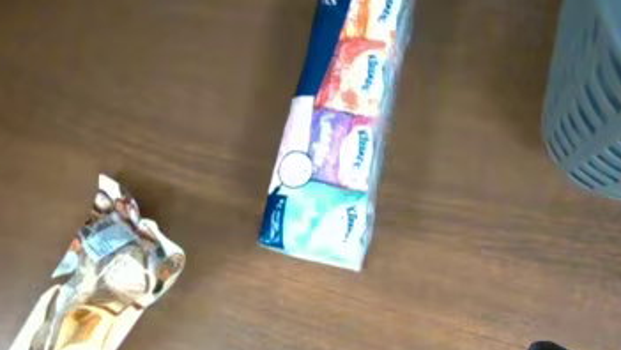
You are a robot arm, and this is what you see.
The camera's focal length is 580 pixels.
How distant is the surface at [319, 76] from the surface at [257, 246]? About 0.144 m.
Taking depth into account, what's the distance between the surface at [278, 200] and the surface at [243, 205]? About 0.073 m.
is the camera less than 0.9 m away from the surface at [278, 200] Yes.
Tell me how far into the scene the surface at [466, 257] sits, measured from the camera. About 0.446 m.
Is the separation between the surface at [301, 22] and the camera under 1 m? Yes.
